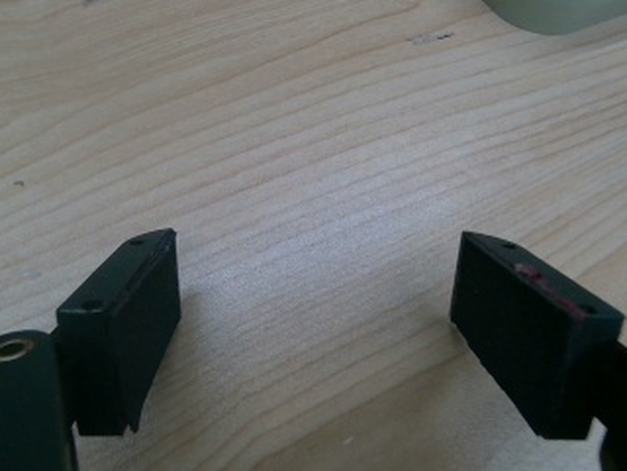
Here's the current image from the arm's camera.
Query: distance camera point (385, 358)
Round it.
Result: 10 cm.
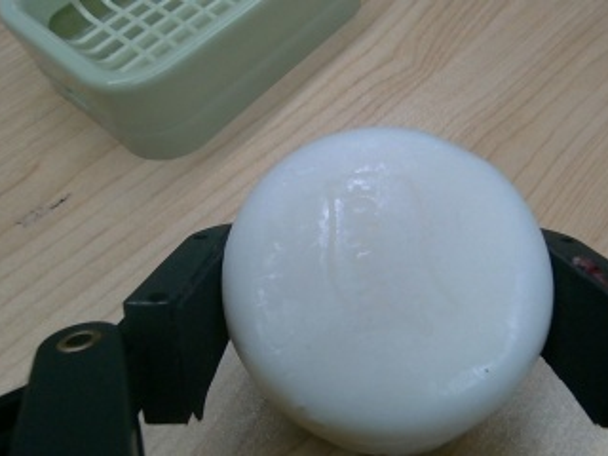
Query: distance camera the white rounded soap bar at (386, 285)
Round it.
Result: 7 cm.
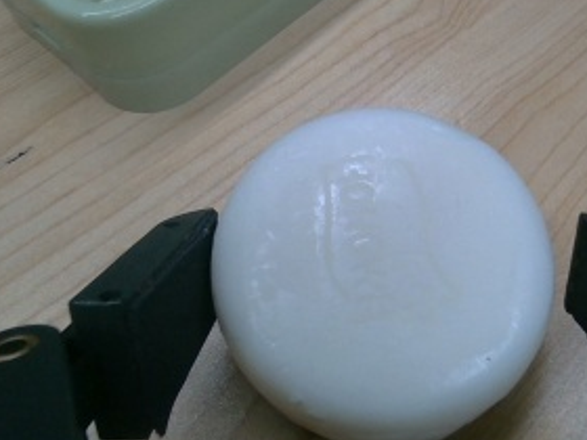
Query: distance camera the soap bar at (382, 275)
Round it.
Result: 8 cm.
